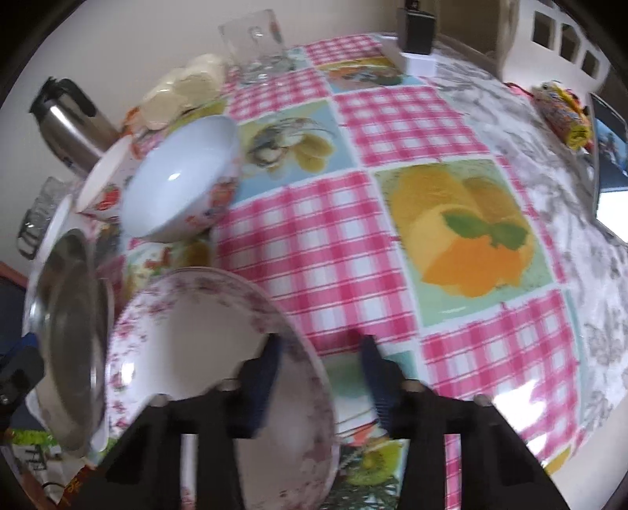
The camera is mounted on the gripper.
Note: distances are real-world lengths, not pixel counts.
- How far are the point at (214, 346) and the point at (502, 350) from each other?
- 18.1 cm.
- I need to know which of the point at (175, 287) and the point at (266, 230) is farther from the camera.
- The point at (266, 230).
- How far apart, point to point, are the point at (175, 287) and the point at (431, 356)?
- 16.5 cm.
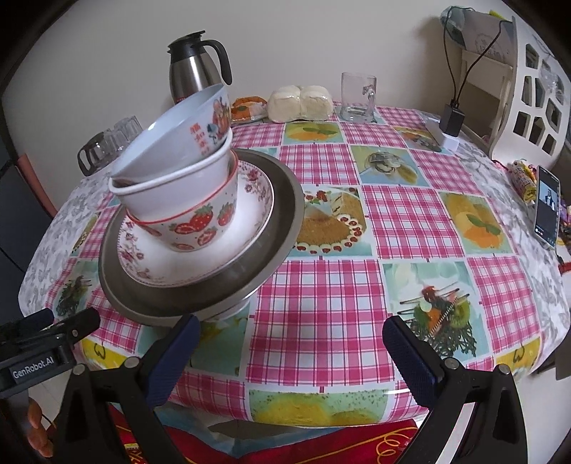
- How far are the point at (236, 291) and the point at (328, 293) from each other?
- 9.1 cm.
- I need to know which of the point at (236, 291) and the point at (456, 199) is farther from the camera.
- The point at (456, 199).
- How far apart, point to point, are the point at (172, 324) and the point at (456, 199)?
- 38.9 cm.
